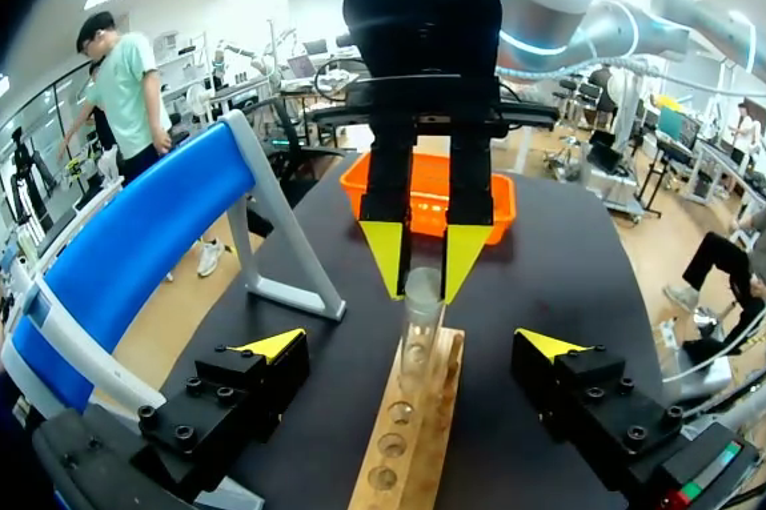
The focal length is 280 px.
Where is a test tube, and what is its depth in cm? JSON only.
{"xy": [422, 320], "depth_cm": 13.7}
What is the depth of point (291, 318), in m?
0.35
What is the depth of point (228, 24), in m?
3.21
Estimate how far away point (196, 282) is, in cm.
133.5
